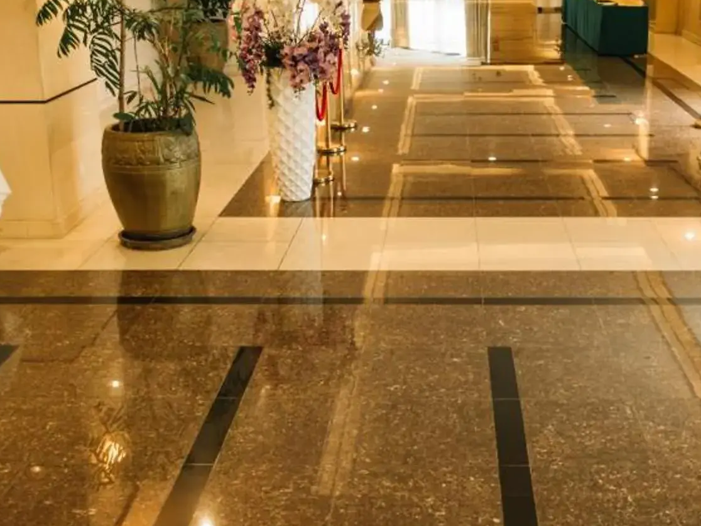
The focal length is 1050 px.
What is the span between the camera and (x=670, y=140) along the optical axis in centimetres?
1017

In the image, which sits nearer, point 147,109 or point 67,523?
point 67,523

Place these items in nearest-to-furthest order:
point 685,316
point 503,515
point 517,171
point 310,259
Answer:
point 503,515
point 685,316
point 310,259
point 517,171

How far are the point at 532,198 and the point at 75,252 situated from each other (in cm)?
345

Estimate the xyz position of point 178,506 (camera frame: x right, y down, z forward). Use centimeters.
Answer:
(-64, 91, 402)

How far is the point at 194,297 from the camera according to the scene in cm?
624

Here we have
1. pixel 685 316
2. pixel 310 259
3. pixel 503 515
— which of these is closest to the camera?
pixel 503 515

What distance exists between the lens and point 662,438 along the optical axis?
4.32m

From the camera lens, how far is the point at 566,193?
8314 mm

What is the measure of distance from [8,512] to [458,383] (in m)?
2.01

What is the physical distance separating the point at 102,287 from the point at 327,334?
5.36 ft

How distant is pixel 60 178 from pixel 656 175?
4.82 metres

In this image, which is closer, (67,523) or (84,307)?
(67,523)

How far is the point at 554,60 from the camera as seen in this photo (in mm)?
16440

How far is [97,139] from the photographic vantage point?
326 inches

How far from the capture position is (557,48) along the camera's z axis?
17909 mm

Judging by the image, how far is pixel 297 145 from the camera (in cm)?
819

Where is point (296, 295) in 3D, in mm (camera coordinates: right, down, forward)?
(-300, 190, 6196)

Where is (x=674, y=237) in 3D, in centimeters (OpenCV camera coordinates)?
(224, -17, 706)

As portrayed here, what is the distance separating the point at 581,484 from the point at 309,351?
1798mm

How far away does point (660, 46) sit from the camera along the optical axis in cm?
1732

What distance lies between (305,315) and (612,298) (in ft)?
5.78

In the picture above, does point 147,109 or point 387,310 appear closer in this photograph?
point 387,310
